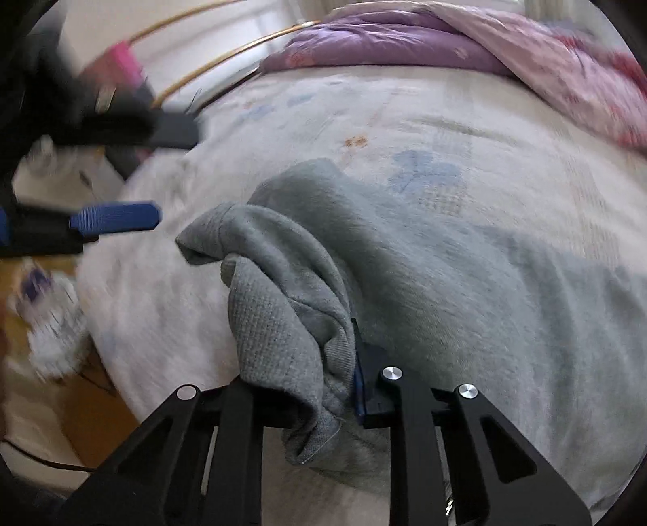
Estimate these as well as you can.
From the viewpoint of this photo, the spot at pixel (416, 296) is 9.6 centimeters away.
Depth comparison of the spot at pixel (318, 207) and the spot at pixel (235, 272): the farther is the spot at pixel (318, 207).
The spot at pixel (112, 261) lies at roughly 33.1 centimeters from the camera.
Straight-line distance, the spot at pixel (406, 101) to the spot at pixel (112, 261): 59.3 centimeters.
